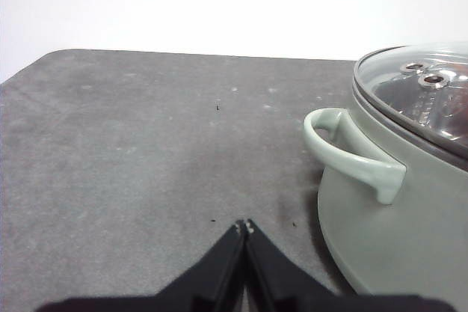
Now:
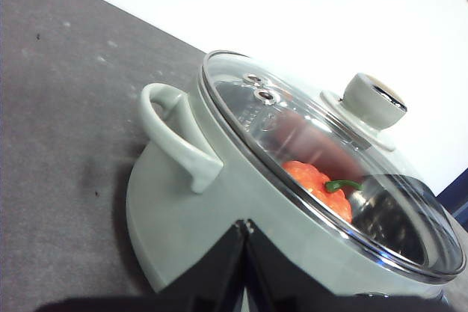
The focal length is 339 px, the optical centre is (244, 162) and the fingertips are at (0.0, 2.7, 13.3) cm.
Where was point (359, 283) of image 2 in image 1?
out of view
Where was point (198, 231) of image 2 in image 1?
[401, 244]
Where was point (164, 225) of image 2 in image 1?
[364, 243]
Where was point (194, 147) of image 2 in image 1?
[368, 158]
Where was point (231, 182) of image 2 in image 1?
[422, 185]
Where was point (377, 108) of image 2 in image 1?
out of view
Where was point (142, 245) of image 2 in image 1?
[347, 265]
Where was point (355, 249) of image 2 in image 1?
out of view
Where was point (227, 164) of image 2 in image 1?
[411, 166]
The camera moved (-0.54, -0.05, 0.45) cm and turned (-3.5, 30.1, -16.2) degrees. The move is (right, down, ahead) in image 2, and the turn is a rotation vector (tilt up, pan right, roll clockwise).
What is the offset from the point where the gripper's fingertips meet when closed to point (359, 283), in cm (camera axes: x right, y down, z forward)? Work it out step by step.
Same point in image 1: out of view, so can't triangulate
Depth by eye ≈ 17.9 cm
Right of the camera = (x - centre x) · depth / focal length = (359 - 244) · 17.9 / 339 = 6.1 cm
Down from the camera = (y - centre y) · depth / focal length = (283 - 162) · 17.9 / 339 = 6.4 cm
From the fingertips = (right, down, depth) - fingertips = (6.1, 6.4, 17.9) - (0.0, 2.7, 13.3) = (6.1, 3.7, 4.6) cm
Would the fingertips close on that exact spot? no
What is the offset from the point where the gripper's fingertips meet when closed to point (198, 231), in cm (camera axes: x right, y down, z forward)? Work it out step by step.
Same point in image 1: (401, 244)
Lens distortion: small
Corrected for the turn = (401, 244) rotated by (3.5, -30.1, 16.2) degrees = (191, 230)
Parallax in x = 191 - 198 = -7 px, too small to triangulate
Depth by eye ≈ 19.7 cm
Right of the camera = (x - centre x) · depth / focal length = (198 - 244) · 19.7 / 339 = -2.7 cm
Down from the camera = (y - centre y) · depth / focal length = (231 - 162) · 19.7 / 339 = 4.0 cm
From the fingertips = (right, down, depth) - fingertips = (-2.7, 4.0, 19.7) - (0.0, 2.7, 13.3) = (-2.7, 1.3, 6.4) cm
Would the fingertips close on that exact spot? no
